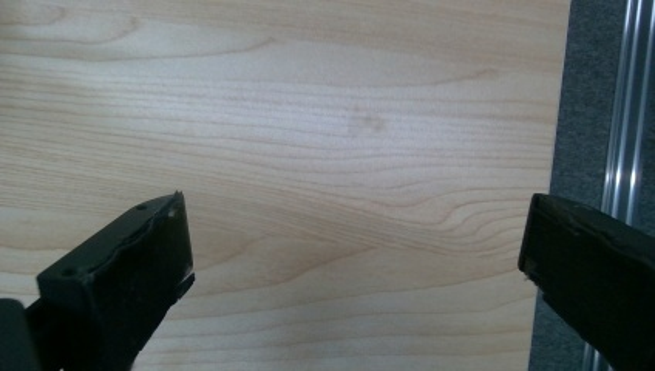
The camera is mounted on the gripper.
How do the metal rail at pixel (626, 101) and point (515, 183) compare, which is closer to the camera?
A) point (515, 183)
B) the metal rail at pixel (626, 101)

A

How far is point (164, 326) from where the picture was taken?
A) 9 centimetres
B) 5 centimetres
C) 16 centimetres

C

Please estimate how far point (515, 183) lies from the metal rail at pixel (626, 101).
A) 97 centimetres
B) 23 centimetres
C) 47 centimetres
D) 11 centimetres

A

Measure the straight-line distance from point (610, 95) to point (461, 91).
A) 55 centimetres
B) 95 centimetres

B

